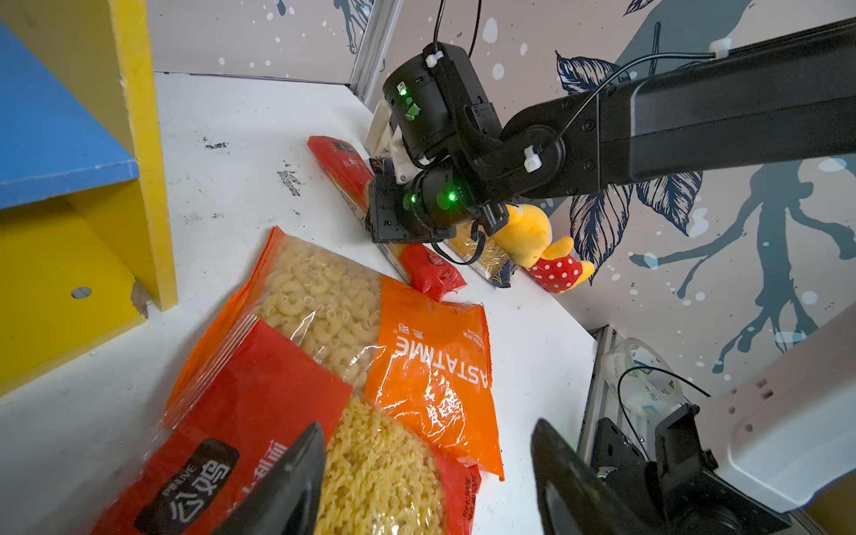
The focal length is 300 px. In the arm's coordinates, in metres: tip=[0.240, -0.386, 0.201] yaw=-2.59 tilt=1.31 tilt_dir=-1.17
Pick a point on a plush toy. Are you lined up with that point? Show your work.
Plush toy: at (524, 238)
Spot straight below the gripper: (300, 520)
Offset right in the image ~ 0.239 m
Offset up in the image ~ 0.338 m
Image right, in the arm's axes = (cos(yaw), sin(yaw)) = (cos(-2.59), sin(-2.59)) = (-0.852, -0.524)
Image up, in the arm's axes = (-sin(yaw), cos(yaw)) = (0.524, -0.852)
Move = offset right * image right + offset up * image up = 0.239 * (-0.852, -0.524) + 0.338 * (0.524, -0.852) = (-0.027, -0.413) m
New position = tip + move = (0.240, -0.386) + (-0.027, -0.413) = (0.213, -0.799) m
Length of the move = sqrt((-0.027)**2 + (-0.413)**2) = 0.414 m
Lined up (within 0.02 m)? 0.414 >= 0.02, so no
